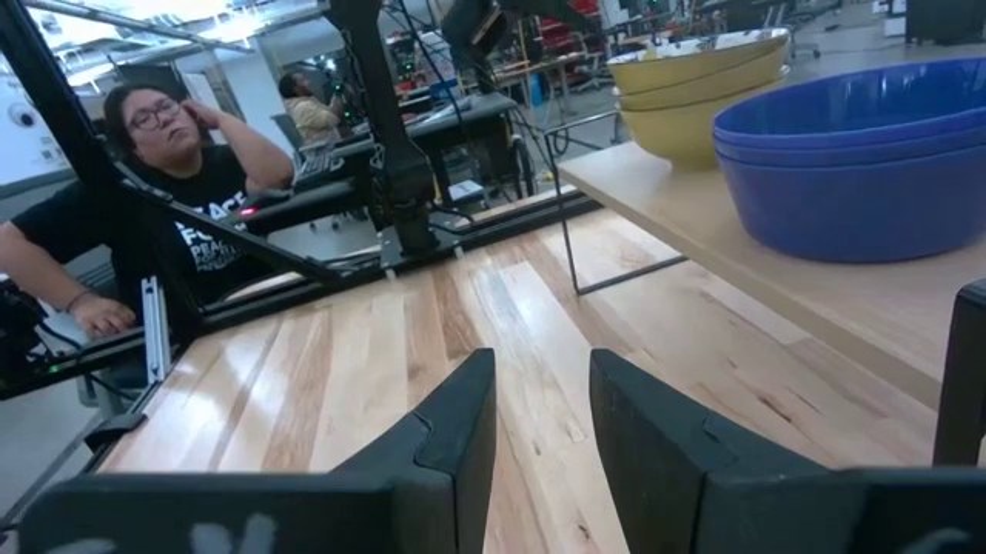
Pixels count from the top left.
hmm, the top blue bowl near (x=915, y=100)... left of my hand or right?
right
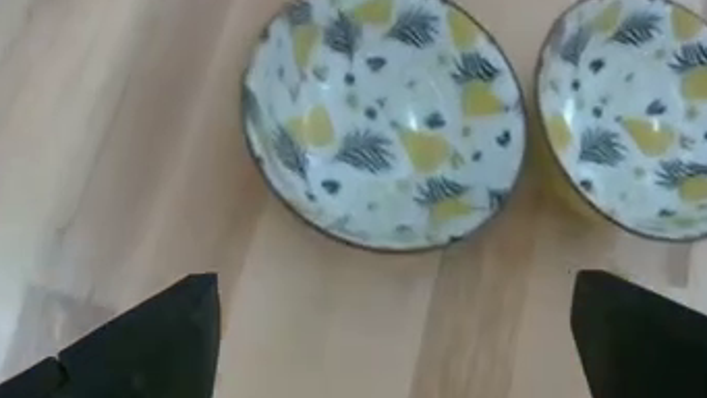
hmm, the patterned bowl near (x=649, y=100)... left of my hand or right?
right
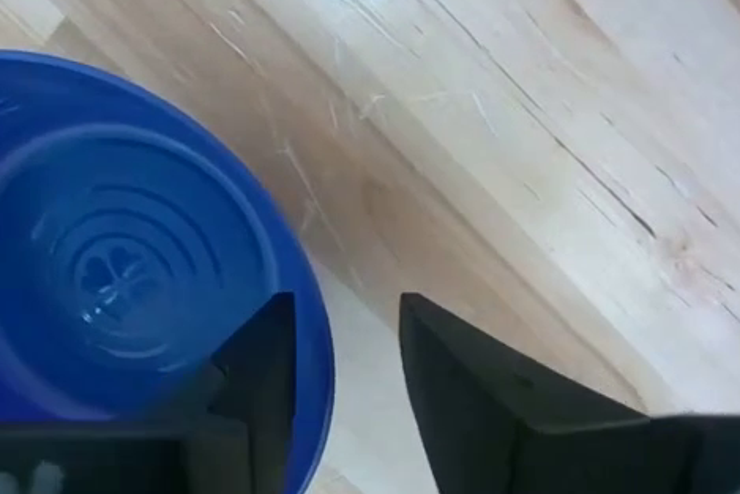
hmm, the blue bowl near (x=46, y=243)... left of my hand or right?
left
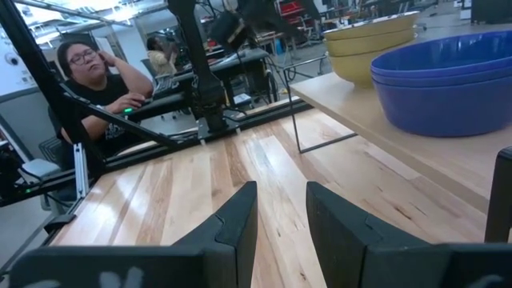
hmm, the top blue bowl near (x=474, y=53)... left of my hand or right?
right
